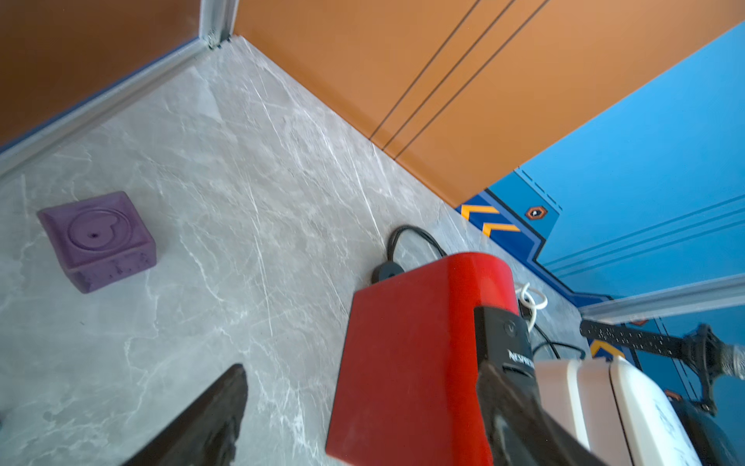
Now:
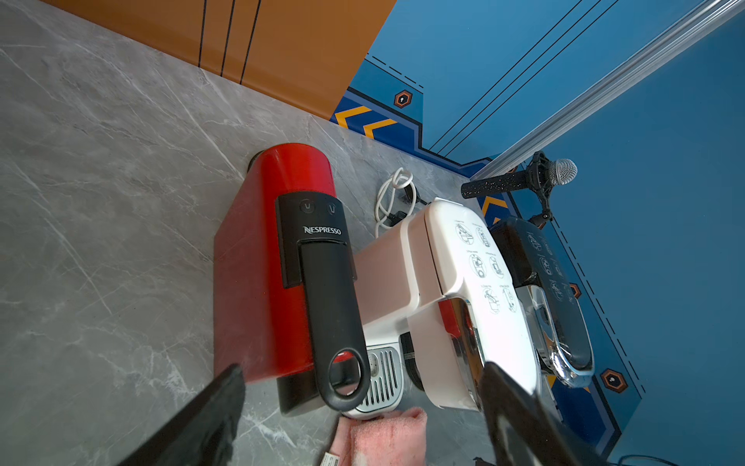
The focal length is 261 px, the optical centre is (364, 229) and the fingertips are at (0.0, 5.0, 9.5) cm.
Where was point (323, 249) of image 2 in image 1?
[519, 381]
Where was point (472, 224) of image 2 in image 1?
[667, 409]
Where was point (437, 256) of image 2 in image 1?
[633, 437]
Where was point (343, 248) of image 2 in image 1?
[533, 385]
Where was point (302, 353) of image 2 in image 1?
out of view
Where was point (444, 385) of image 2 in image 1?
out of view
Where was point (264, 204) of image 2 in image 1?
[450, 303]
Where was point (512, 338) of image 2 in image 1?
out of view
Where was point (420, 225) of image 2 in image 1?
[600, 381]
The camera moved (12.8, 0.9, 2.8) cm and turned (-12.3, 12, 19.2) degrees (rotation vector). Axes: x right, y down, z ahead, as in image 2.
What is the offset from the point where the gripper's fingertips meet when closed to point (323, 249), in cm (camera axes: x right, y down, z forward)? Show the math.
Match in image 1: (519, 381)
Lens distortion: small
Without the rotation = (519, 381) rotated by (12.3, -12, -19.2) degrees = (470, 264)
Disparity in x = 470 − 323 = 147 px
Pixels from centre = 470 − 364 = 106 px
Depth = (focal length × move right − pixels from centre × move ahead) / disparity = (261 × 12.8 − 106 × 2.8) / 147 = (3340.8 − 296.8) / 147 = 3044 / 147 = 20.7 cm
Right of the camera = (x − centre x) × depth / focal length = (323 − 364) × 20.7 / 261 = -3.3 cm
Down from the camera = (y − centre y) × depth / focal length = (249 − 229) × 20.7 / 261 = 1.6 cm
From the fingertips = (right, down, depth) − fingertips = (-3.3, 1.6, 20.7) − (0.0, 5.0, 9.5) = (-3.3, -3.4, 11.2) cm
Between the fingers? no
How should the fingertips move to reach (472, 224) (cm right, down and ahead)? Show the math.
Match in image 1: (667, 409)
Lens distortion: small
Without the rotation = (667, 409) rotated by (12.3, -12, -19.2) degrees = (571, 241)
Disparity in x = 571 − 472 = 99 px
Pixels from centre = 571 − 364 = 207 px
Depth = (focal length × move right − pixels from centre × move ahead) / disparity = (261 × 12.8 − 207 × 2.8) / 99 = (3340.8 − 579.6) / 99 = 2761.2 / 99 = 27.9 cm
Right of the camera = (x − centre x) × depth / focal length = (472 − 364) × 27.9 / 261 = 11.5 cm
Down from the camera = (y − centre y) × depth / focal length = (224 − 229) × 27.9 / 261 = -0.5 cm
From the fingertips = (right, down, depth) − fingertips = (11.5, -0.5, 27.9) − (0.0, 5.0, 9.5) = (11.5, -5.5, 18.4) cm
Between the fingers? no
